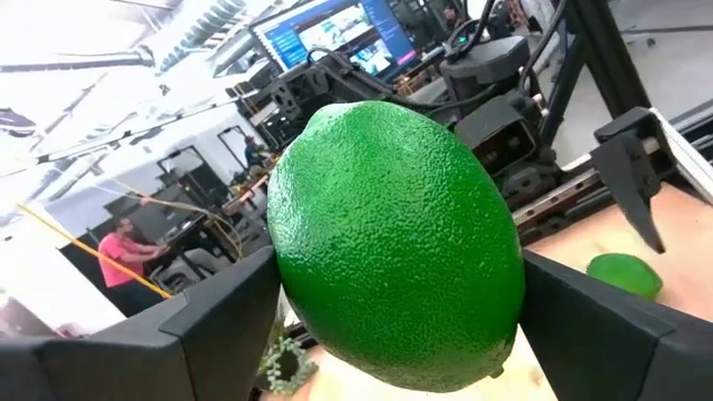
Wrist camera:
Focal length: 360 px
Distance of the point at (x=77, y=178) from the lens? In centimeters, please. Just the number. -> 419.7
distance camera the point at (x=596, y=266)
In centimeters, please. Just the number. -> 38.7
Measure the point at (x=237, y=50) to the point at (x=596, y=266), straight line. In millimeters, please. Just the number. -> 5735
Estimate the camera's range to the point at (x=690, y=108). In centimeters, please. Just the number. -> 216.0
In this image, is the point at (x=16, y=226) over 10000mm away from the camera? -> No.
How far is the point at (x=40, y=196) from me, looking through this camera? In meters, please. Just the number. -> 4.002
